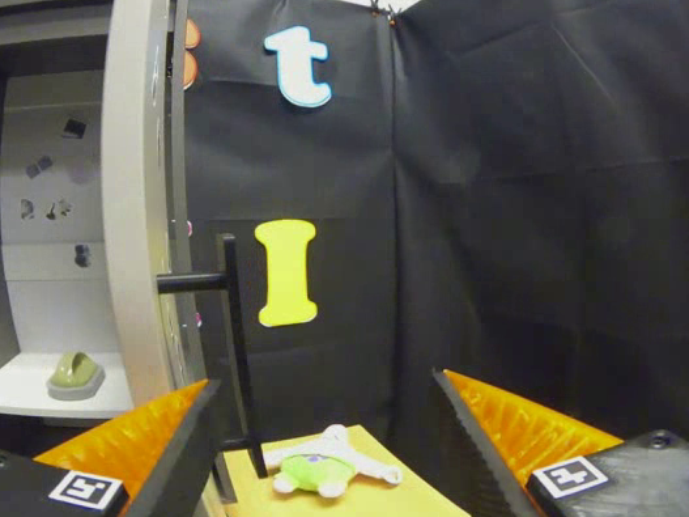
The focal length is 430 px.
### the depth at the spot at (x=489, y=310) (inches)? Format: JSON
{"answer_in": 40.2}

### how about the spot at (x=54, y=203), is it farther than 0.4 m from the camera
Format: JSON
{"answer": true}

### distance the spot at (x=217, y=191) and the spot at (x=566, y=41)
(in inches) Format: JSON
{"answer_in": 35.1}

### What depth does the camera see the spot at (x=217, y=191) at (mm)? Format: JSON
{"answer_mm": 994}

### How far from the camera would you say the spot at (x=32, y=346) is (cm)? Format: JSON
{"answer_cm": 64.2}

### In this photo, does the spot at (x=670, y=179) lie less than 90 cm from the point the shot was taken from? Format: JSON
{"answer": true}

